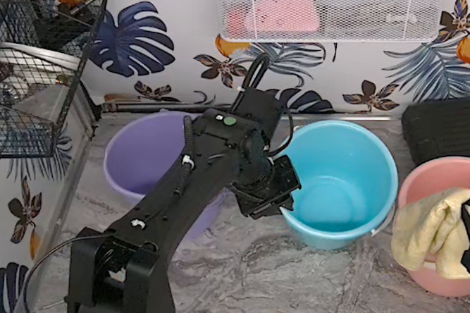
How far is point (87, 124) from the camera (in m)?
1.239
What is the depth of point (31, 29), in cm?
95.8
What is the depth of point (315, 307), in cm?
94.8
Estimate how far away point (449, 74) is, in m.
1.183
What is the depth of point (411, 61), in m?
1.148
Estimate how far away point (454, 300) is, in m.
0.954
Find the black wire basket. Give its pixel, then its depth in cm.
(1, 82), 85.5 cm
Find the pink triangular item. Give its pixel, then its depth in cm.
(284, 10), 89.0 cm
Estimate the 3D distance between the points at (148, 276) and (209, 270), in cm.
50.9
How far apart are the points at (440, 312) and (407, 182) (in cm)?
24.6
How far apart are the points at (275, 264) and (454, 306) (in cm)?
33.6
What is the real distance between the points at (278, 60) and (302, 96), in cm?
12.0
